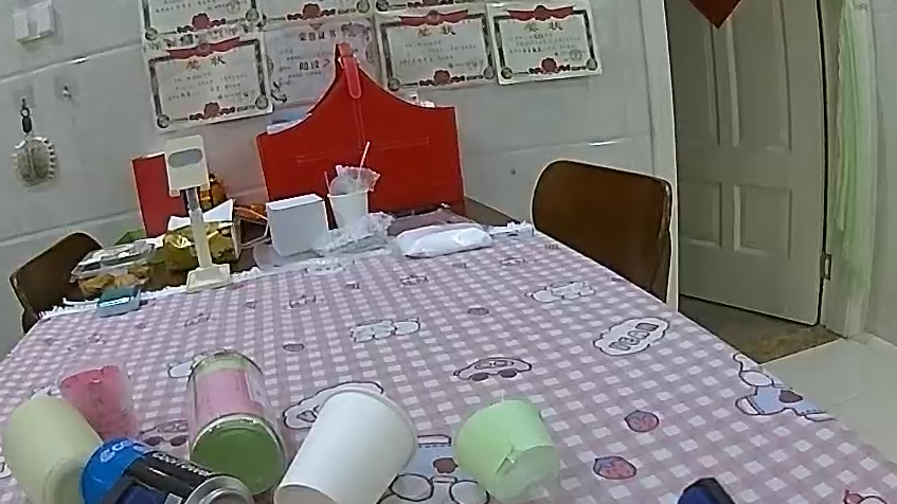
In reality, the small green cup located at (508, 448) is 6.4cm wide.
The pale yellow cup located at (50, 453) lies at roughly 39.7cm from the camera.
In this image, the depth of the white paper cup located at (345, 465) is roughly 38.7cm.
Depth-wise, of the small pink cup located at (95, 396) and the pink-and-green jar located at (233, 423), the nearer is the pink-and-green jar.
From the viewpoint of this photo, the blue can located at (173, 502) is 34.6cm away.
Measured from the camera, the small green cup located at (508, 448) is 38.5cm away.
